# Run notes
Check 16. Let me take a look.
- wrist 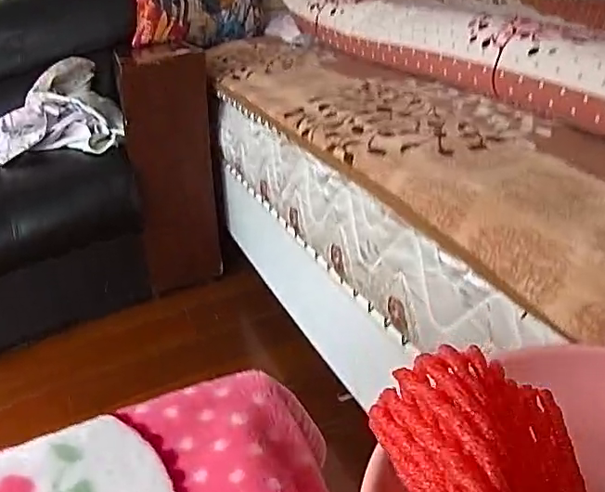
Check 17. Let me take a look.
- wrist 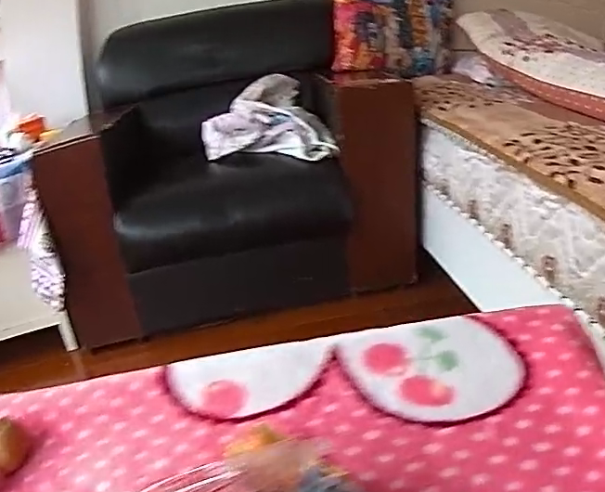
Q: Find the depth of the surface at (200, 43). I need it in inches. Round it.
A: 67 in
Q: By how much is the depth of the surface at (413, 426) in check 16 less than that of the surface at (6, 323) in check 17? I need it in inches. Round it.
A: 51 in
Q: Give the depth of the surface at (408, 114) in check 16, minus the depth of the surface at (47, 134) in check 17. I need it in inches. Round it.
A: -30 in
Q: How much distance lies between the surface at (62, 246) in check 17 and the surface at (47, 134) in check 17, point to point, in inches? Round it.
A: 16 in
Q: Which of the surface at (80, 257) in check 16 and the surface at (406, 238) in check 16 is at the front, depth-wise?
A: the surface at (406, 238) in check 16
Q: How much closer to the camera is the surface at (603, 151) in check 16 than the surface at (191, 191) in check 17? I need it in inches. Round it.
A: 30 in
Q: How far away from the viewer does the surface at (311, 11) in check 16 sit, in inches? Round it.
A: 51 in
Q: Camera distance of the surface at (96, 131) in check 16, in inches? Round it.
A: 49 in
